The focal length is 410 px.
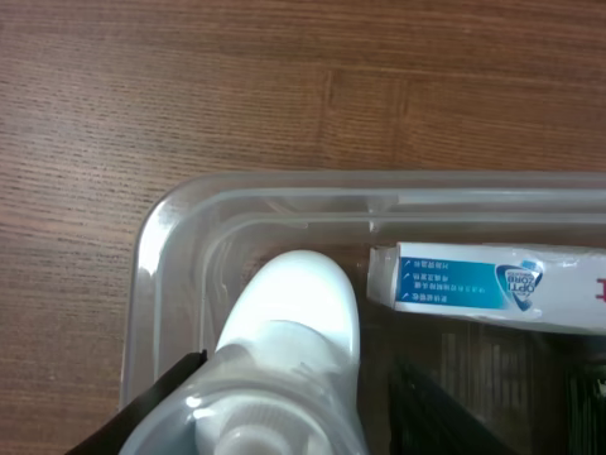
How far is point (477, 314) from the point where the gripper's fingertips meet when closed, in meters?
0.070

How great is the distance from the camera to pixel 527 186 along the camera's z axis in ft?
0.622

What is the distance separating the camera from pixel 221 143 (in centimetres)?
19.2

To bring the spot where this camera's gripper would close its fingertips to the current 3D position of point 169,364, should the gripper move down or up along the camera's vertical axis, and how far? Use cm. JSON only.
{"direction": "down", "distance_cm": 2.7}

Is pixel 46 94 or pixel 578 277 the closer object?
pixel 578 277

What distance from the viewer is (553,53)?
197 mm

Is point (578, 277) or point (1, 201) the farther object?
point (1, 201)

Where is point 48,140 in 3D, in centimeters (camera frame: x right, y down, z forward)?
(-12.1, -4.1, 19.2)

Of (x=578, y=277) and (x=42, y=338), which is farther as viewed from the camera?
(x=42, y=338)

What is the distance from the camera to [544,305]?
134 mm

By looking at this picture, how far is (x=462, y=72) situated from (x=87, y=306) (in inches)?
8.11

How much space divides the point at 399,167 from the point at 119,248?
13.4 cm

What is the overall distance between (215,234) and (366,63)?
108 millimetres

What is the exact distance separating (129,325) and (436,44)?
0.195 meters

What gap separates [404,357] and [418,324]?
1.6 cm

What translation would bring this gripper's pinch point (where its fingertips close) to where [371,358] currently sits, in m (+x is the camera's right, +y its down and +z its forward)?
(0.032, 0.024, 0.086)

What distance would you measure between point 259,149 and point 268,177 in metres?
0.014

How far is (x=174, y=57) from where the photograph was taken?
0.644 ft

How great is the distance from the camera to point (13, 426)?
179 mm

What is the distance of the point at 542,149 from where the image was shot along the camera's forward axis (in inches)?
7.54

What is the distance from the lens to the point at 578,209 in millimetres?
189

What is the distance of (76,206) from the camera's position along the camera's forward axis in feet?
0.620

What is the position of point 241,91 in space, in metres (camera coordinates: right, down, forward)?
(-0.029, -0.064, 0.194)

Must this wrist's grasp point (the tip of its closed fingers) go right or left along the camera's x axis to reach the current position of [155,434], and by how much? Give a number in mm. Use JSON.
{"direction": "left", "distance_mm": 22}

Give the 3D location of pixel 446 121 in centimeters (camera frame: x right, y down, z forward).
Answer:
(6.7, -5.0, 19.3)
